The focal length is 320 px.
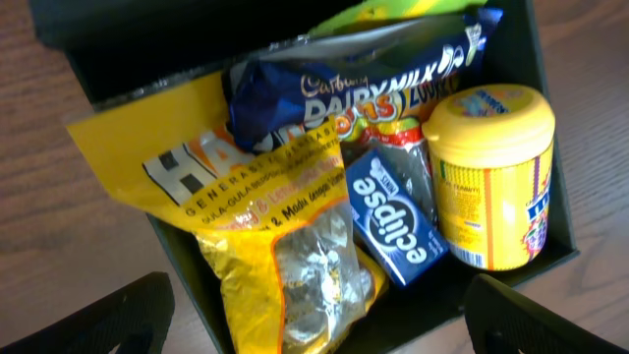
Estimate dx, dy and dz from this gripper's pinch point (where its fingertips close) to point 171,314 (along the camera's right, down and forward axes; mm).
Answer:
(-44, 8, 3)

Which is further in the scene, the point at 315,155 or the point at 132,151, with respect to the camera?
the point at 315,155

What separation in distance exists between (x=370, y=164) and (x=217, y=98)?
0.088 m

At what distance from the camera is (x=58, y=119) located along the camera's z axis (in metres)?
0.183

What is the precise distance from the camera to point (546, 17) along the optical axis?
9.44 inches

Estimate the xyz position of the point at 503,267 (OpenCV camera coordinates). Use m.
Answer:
(0.101, 0.049, 0.172)

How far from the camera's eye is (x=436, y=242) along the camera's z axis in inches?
7.20

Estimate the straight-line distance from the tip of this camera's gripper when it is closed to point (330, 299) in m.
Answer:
0.056

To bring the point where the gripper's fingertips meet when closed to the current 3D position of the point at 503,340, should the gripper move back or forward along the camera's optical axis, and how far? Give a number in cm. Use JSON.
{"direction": "back", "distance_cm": 1.8}

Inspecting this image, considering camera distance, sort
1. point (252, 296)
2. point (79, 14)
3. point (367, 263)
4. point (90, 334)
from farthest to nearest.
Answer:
point (367, 263) → point (252, 296) → point (79, 14) → point (90, 334)

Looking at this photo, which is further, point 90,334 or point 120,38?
point 120,38

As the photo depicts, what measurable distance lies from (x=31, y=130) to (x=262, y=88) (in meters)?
0.153

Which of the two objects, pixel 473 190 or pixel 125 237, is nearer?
pixel 473 190

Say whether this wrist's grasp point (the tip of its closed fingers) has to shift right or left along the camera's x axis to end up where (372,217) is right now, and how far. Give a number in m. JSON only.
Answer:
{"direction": "right", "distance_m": 0.032}

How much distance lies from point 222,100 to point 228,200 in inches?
1.59

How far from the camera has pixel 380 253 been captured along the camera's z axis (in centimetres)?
17.8

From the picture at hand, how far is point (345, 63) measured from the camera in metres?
0.141

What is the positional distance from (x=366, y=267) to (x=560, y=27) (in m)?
0.242

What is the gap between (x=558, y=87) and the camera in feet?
0.826

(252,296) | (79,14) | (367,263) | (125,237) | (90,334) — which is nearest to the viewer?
(90,334)

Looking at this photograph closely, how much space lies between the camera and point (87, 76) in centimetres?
11.6

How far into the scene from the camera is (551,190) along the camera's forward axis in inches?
6.70

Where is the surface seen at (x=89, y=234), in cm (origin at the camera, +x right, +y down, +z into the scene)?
(-14.0, 3.5, 19.6)

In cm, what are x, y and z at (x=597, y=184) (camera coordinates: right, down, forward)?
(24.4, 0.6, 27.5)

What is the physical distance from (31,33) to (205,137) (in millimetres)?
137

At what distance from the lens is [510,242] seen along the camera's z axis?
163 millimetres

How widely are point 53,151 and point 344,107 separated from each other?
0.566 feet
